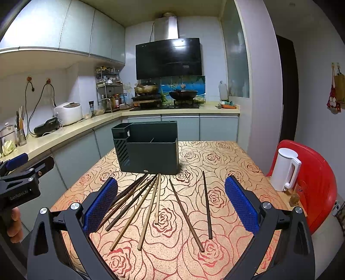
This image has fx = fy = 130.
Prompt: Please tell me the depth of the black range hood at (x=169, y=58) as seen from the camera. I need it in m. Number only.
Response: 1.440

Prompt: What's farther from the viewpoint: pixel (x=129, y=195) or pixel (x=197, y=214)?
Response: pixel (x=129, y=195)

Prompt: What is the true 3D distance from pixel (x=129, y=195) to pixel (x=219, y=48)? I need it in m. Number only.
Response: 1.900

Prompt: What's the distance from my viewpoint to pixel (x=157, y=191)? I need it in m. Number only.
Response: 0.356

